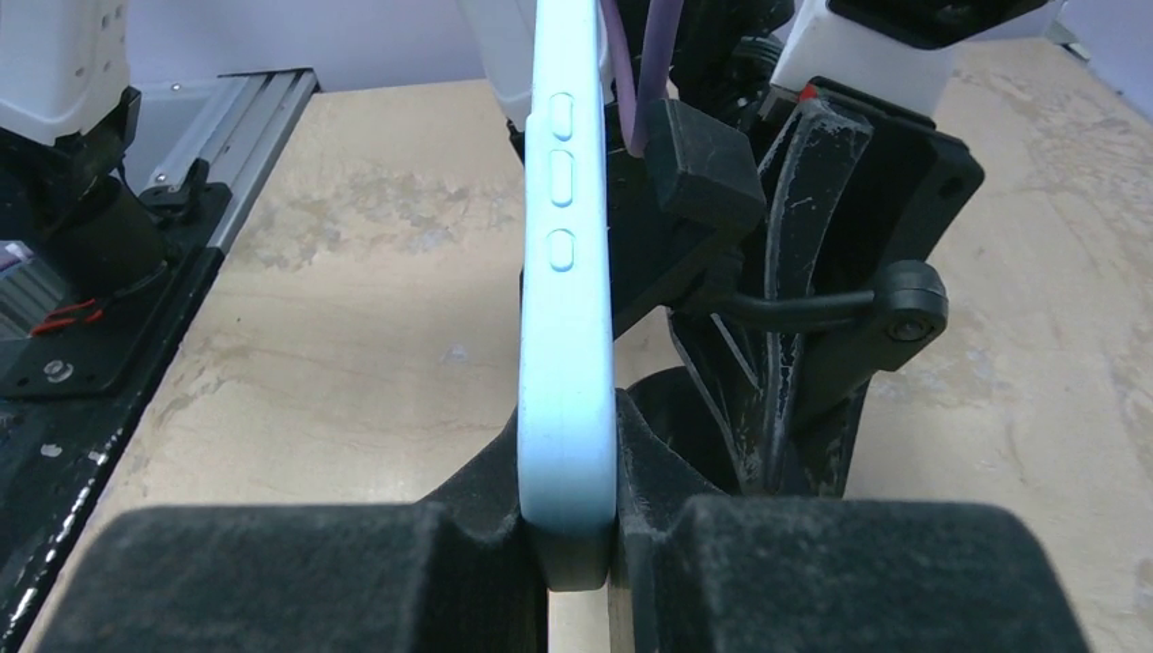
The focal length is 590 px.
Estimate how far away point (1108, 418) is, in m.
0.296
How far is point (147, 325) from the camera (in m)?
0.368
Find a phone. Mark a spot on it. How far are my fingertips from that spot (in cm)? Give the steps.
Where the fingertips would meet: pixel (581, 396), depth ~ 15.0 cm
Phone: pixel (566, 408), depth ~ 7.1 cm
Forward = object depth - fingertip depth = 7.1 - 15.0 = -7.9 cm
Right of the fingertips ~ -0.1 cm
Down from the fingertips ~ -0.6 cm
Total distance = sqrt(forward**2 + right**2 + down**2) = sqrt((-7.9)**2 + (-0.1)**2 + (-0.6)**2) = 7.9 cm
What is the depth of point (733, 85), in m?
0.240
